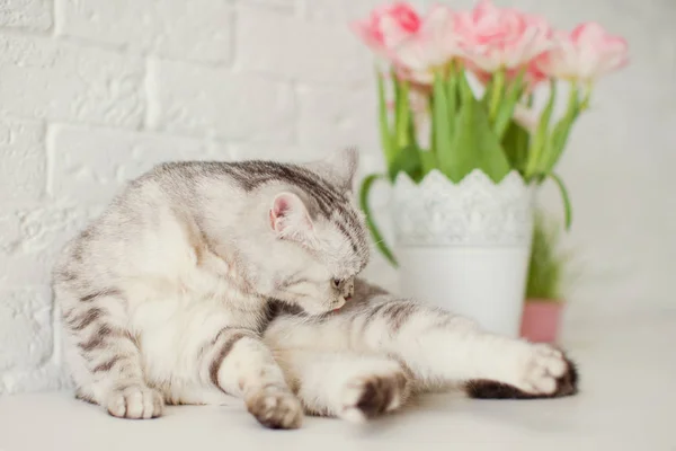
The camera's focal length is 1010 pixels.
Do you know how wide the white metal vase is? (Unit: m)
Answer: About 0.146 meters across.
Using depth, how far is the white metal vase at column 465, row 245 from the pink pot at column 541, row 320? (Unit: m)
Answer: About 0.187 meters, straight-line.
